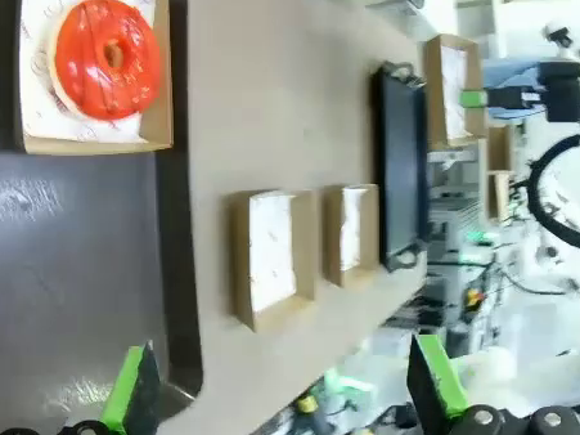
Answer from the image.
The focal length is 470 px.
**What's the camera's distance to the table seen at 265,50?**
Around 54.0cm.

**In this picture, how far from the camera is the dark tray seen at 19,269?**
It's 28.3cm away.

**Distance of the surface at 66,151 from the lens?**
27.8cm from the camera.

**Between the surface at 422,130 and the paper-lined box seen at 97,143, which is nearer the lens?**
The paper-lined box seen at 97,143 is closest.

